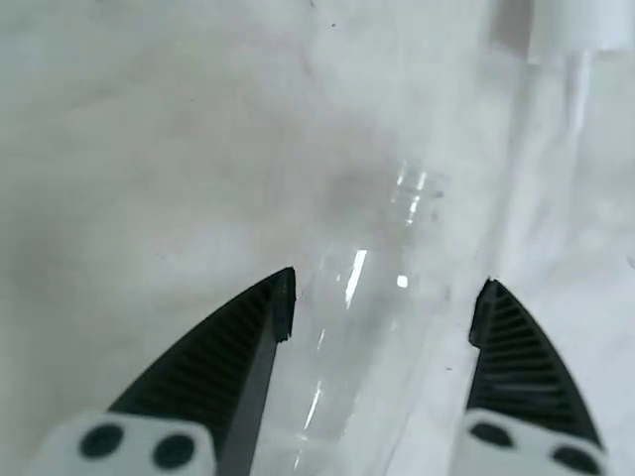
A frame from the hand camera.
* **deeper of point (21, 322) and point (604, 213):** point (21, 322)
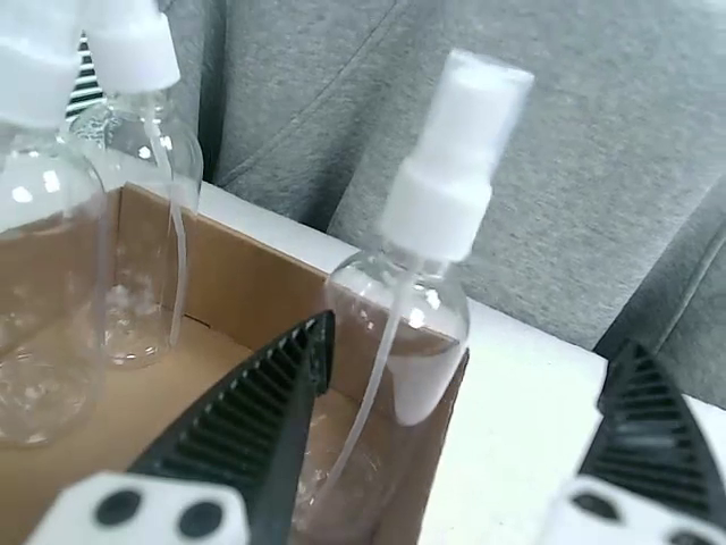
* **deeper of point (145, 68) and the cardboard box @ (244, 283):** cardboard box @ (244, 283)
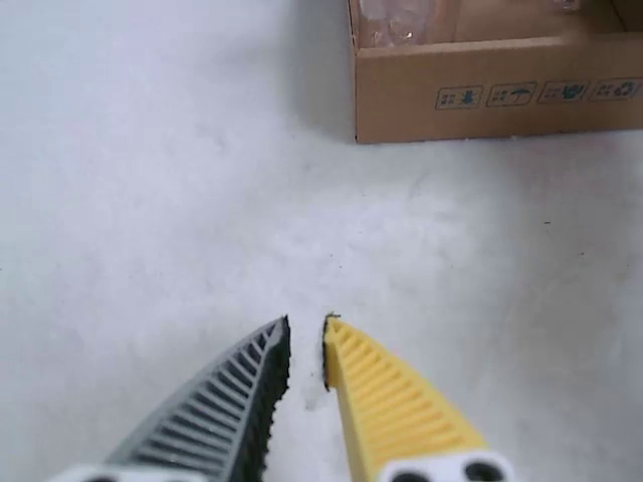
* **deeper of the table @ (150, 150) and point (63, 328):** table @ (150, 150)
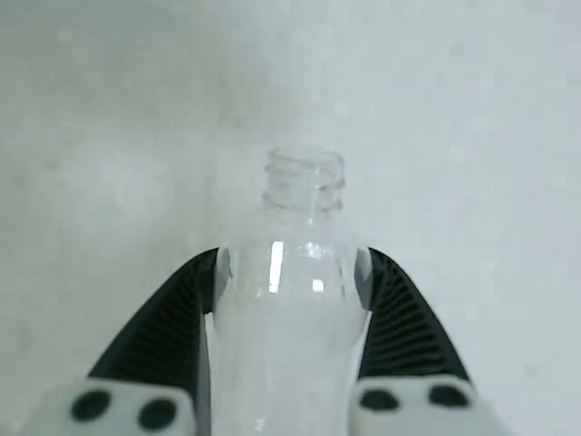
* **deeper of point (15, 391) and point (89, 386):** point (15, 391)
